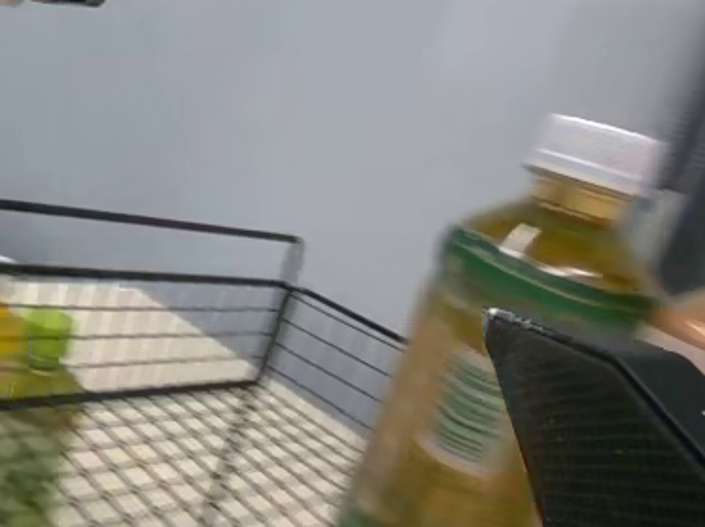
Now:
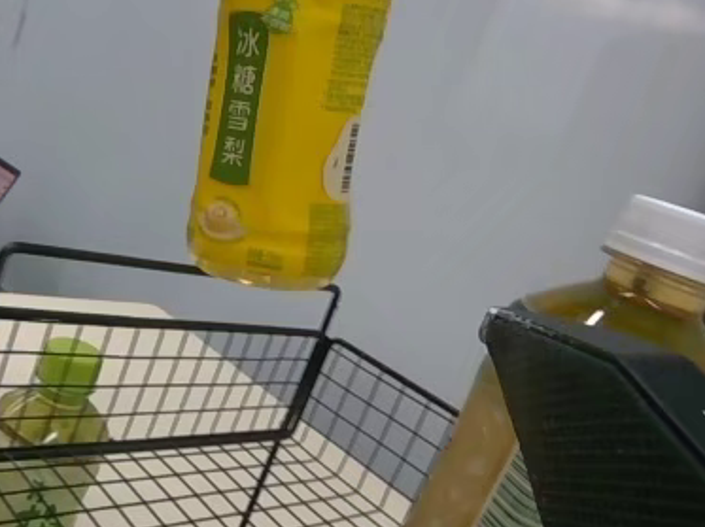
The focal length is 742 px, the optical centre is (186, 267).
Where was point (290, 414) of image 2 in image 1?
[260, 364]
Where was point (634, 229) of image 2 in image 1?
[552, 146]
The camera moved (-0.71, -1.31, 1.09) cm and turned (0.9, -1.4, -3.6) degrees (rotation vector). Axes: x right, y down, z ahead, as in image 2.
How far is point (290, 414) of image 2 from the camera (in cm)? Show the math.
Match in image 1: (260, 364)
Lens distortion: small
With the camera's turn undone = (260, 364) rotated by (-0.9, 1.4, 3.6) degrees = (272, 381)
Parallax in y = 381 - 414 = -33 px
Pixels from centre = 381 - 267 = 114 px
Depth = (focal length · move down - pixels from centre · move ahead) / parallax = (742 · (-1.31) - 114 · 1.09) / (-33) = (-972.02 - 124.26) / (-33) = -1096.28 / (-33) = 33.2 cm
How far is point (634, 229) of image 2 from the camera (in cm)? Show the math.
Match in image 1: (552, 146)
Lens distortion: small
With the camera's turn undone = (552, 146) rotated by (-0.9, 1.4, 3.6) degrees = (581, 180)
Parallax in x = 581 - 634 = -53 px
Pixels from centre = 581 - 186 = 395 px
Depth = (focal length · move right - pixels from centre · move ahead) / parallax = (742 · (-0.71) - 395 · 1.09) / (-53) = (-526.82 - 430.55) / (-53) = -957.37 / (-53) = 18.1 cm
